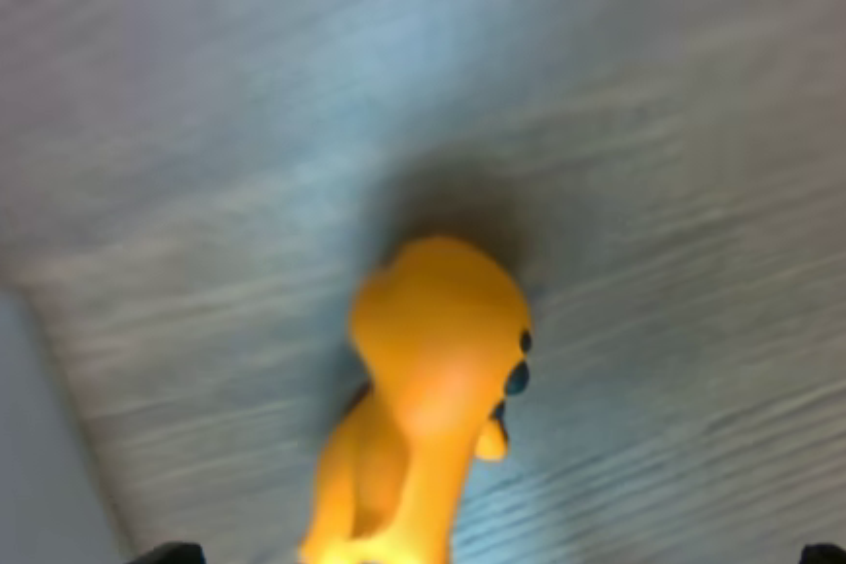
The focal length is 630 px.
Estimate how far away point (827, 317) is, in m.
0.28
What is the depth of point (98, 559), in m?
0.30
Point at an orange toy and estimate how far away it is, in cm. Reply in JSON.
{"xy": [419, 421], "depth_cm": 22.2}
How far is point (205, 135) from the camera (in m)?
0.24
